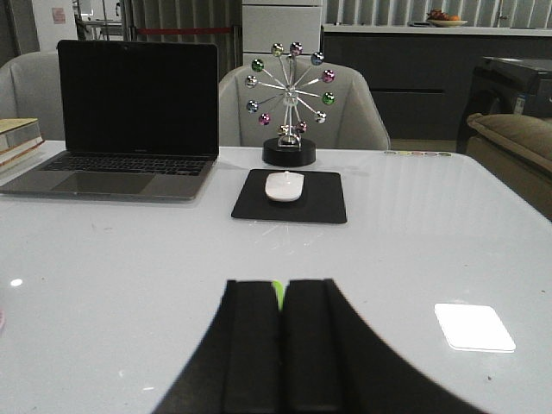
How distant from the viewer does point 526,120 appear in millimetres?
1421

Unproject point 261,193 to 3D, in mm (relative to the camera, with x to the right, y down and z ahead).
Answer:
(-19, -5, 678)

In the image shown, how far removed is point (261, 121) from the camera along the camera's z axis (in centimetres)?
82.7

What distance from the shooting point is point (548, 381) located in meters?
0.343

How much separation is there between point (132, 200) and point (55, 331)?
0.937 ft

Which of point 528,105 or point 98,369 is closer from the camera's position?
point 98,369

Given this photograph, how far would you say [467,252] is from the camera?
20.71 inches

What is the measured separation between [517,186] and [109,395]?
1.318 meters

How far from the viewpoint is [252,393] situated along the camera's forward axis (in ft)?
0.247

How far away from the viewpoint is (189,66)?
2.586 feet

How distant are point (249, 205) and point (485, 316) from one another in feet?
1.123

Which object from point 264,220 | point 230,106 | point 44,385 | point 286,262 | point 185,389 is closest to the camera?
point 185,389

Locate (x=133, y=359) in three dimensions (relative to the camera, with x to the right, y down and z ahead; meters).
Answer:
(-0.117, 0.135, 0.356)

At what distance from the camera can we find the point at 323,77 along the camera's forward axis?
0.774m

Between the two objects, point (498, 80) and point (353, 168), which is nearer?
point (353, 168)

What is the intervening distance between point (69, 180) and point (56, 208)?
8.7 cm

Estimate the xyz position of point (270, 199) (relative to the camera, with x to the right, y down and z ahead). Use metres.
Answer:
(-0.005, 0.004, 0.657)

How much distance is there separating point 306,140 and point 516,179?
816 millimetres

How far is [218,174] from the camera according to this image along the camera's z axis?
0.757 m

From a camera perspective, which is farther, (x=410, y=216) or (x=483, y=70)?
(x=483, y=70)

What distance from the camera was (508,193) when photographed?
69.9 centimetres

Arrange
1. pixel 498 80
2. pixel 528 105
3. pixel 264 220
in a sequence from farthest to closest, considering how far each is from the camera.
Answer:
pixel 498 80
pixel 528 105
pixel 264 220

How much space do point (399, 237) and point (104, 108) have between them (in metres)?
0.595
